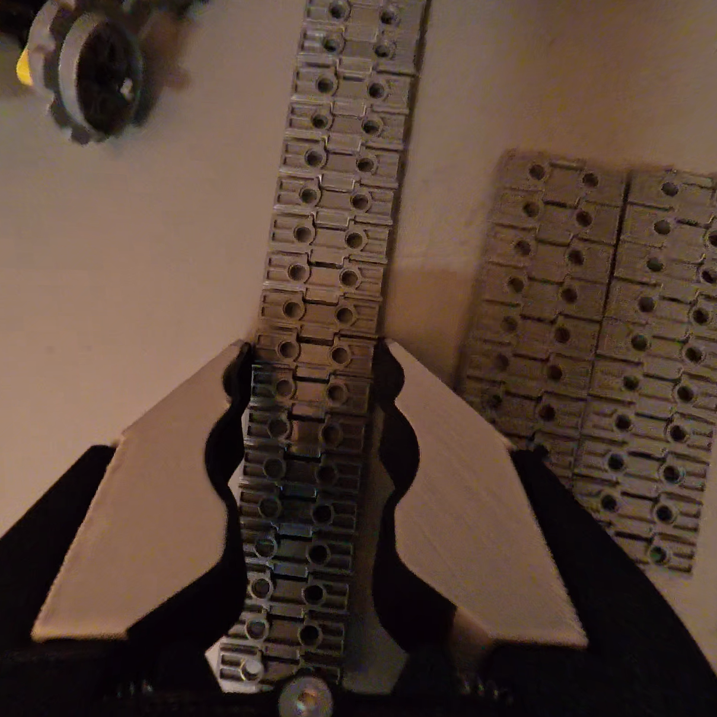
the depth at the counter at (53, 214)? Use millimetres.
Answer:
156
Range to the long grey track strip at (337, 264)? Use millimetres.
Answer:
155
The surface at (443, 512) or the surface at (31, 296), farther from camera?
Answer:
surface at (31, 296)
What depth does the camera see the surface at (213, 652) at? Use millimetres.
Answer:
138
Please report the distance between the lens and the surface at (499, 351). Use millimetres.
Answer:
151
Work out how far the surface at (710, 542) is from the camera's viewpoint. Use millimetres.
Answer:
153
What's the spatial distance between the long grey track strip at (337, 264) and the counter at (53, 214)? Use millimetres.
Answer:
97
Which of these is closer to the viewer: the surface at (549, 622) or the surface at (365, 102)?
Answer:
surface at (549, 622)
